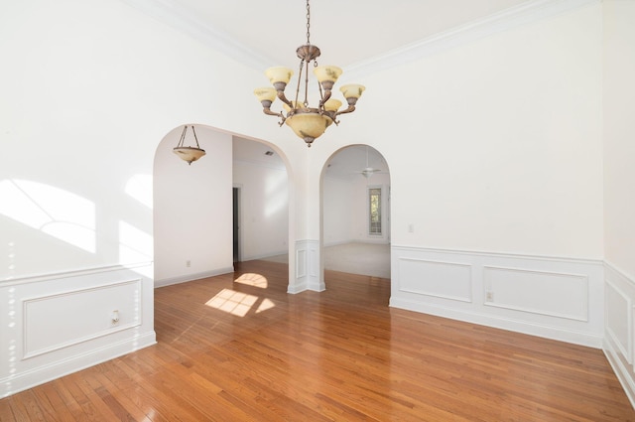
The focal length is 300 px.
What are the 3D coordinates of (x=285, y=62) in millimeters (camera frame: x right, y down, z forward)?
(-481, -2220, 4508)

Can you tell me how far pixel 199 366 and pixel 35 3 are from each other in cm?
342

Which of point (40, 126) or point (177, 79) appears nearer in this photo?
point (40, 126)

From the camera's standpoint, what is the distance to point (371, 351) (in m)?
3.08

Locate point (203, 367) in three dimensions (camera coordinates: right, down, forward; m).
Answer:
(-1.05, 1.45, 2.79)

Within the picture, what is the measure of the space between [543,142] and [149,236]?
4.44m

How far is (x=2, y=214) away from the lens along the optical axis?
236 centimetres

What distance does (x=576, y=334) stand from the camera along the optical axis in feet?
10.5

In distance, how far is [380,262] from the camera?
8109mm

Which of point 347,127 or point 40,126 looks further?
point 347,127

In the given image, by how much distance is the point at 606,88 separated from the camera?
9.63 ft

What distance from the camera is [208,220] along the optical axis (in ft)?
21.7

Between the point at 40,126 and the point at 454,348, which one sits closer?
the point at 40,126

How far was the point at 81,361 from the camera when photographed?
9.07ft

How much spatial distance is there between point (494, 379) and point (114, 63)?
454 cm

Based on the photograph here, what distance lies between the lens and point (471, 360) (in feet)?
9.45

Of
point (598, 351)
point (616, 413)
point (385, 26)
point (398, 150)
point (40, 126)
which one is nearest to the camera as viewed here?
point (616, 413)

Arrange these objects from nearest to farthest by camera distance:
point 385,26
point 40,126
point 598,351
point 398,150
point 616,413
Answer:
1. point 616,413
2. point 40,126
3. point 598,351
4. point 385,26
5. point 398,150

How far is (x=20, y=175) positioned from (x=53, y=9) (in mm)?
1457

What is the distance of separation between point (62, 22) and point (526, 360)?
5.22 m

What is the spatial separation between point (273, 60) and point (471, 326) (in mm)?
4500

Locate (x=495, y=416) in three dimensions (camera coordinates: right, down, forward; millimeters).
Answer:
(1236, 1426, 2098)

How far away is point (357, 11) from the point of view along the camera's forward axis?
338 centimetres
